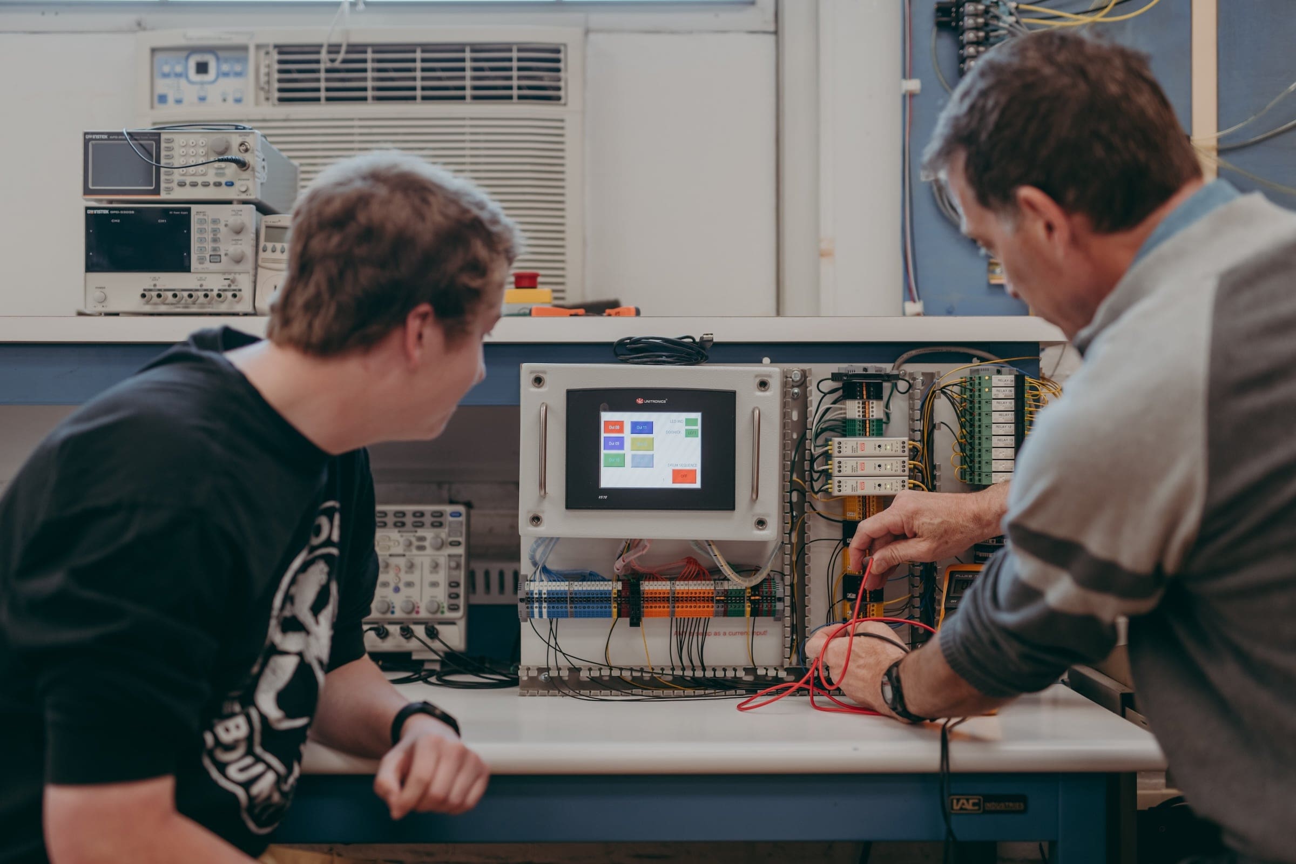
the coiled black cable near <664, 350> or the white workbench top near <770, 736> farther away:
The coiled black cable.
true length of the coiled black cable near <664, 350>:
0.17 m.
